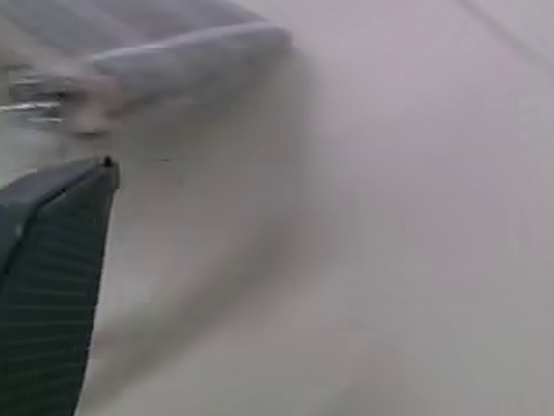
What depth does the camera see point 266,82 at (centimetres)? 21.4
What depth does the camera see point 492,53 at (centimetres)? 24.8
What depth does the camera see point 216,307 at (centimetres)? 16.5
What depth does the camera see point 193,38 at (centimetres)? 18.8
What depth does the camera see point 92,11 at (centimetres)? 16.9
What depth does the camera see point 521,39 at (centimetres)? 25.6
